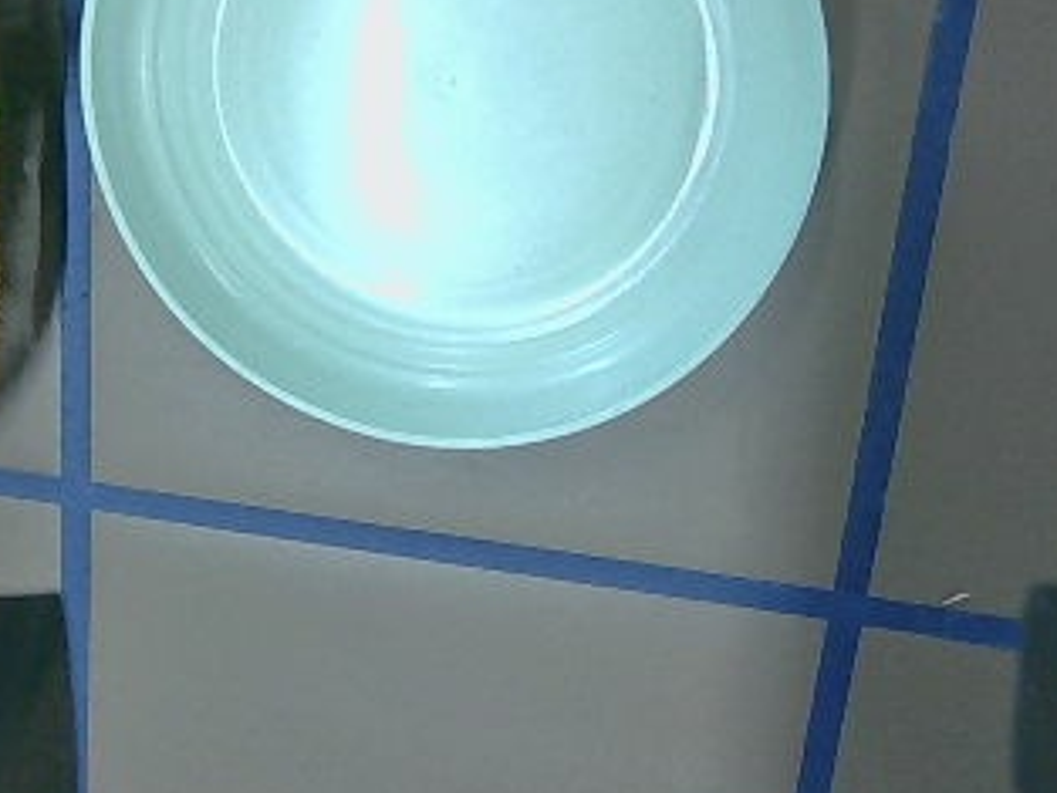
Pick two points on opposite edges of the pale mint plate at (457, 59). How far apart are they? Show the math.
True size ≈ 19.4 cm
Edge pixels: (82, 75), (825, 75)
Size in the image = 825 - 82 = 743 px
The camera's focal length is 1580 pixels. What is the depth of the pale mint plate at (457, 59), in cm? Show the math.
Distance = focal length * true size / size in the image = 1580 * 19.4 / 743 = 41.3 cm
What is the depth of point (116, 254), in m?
0.467
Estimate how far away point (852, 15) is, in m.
0.411
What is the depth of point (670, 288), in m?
0.424
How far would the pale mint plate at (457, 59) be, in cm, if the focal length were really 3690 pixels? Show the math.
Distance = focal length * true size / size in the image = 3690 * 19.4 / 743 = 96.3 cm
